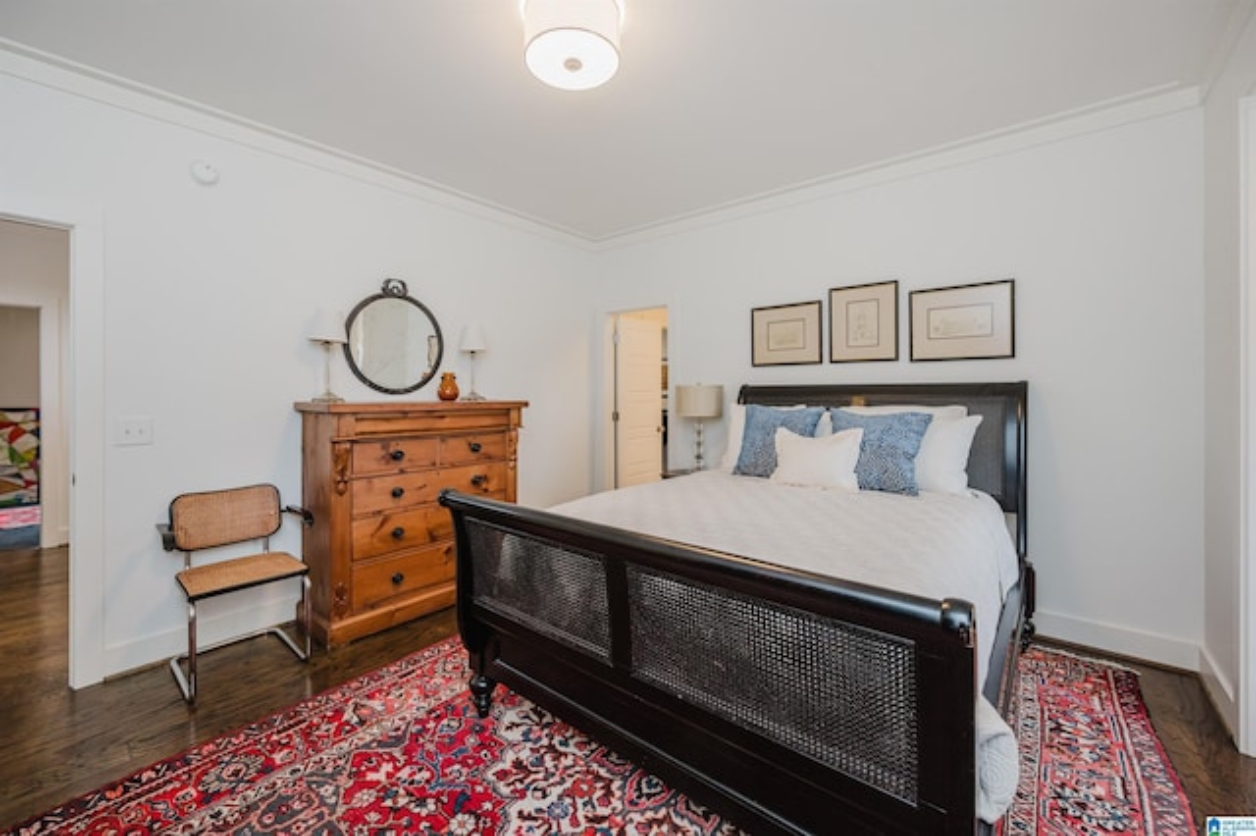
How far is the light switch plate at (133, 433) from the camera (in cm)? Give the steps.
Endpoints: (113, 432), (154, 432)
True size ~ 19.0 cm
Apparent size = 154 - 113 = 41 px
Focal length ~ 540 px
Depth = focal length * true size / apparent size = 540 * 19.0 / 41 = 250.2 cm
